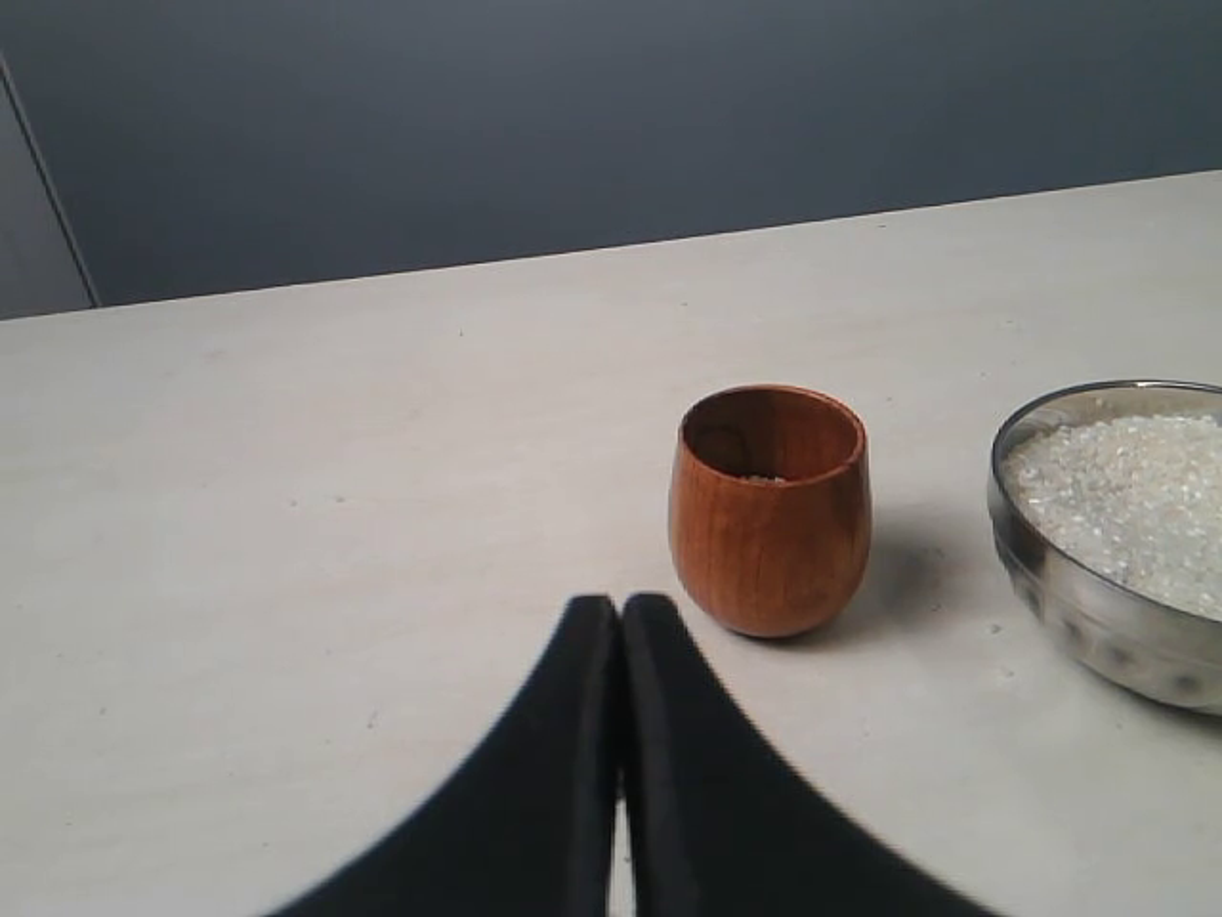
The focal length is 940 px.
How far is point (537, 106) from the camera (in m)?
0.902
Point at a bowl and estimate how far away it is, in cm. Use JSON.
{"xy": [1152, 648], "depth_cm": 28.5}
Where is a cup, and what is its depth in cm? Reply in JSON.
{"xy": [757, 491], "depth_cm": 31.3}
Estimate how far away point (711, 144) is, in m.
0.950
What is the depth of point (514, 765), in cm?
7.8
